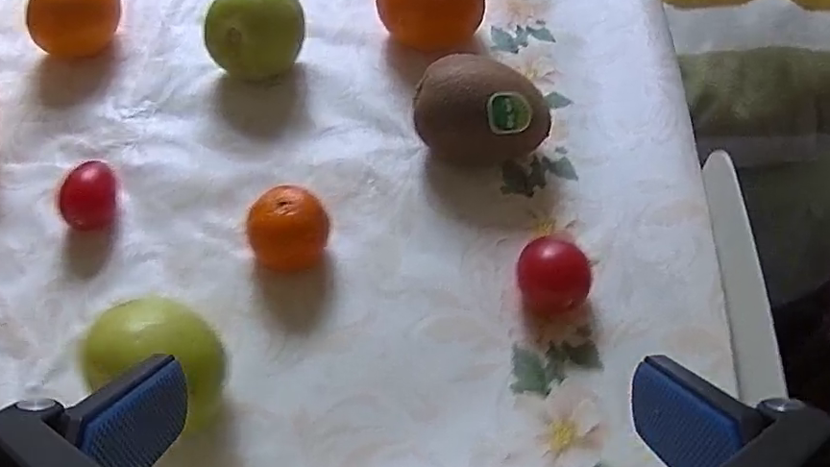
1. Is the kiwi at 479,110 or the red fruit at 553,275 the larger object in real life?
kiwi
2. Moving the cloth at 399,414 horizontally to reach the red fruit at 553,275: right or left?
right
3. To get the kiwi at 479,110 to the cloth at 399,414, which way does it have to go in the frame: down or up?
down
4. On screen, must the red fruit at 553,275 move down or up to reach the kiwi at 479,110?
up
